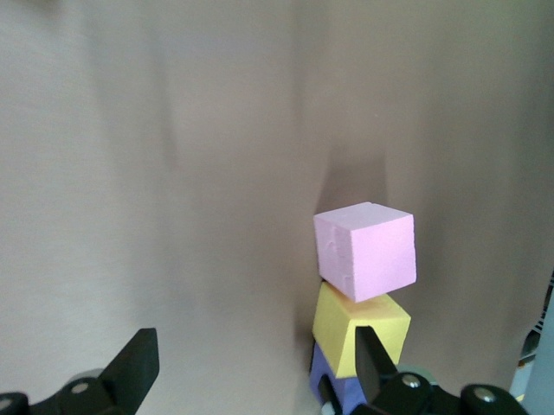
Which of the yellow block at column 339, row 315 or the pink block at column 366, row 251 has the larger y coordinate if y increases upward in the image?
the pink block
If someone blew on the pink block at column 366, row 251 from the side facing the middle of the photo, which way would it drift in the image, right or left?
right
The pink block at column 366, row 251 would end up on which side, left or right, if the picture were turned through 360°?
right
If the gripper needs to retreat from the yellow block at column 339, row 315, does it go left or right from the camera's viewpoint?
left
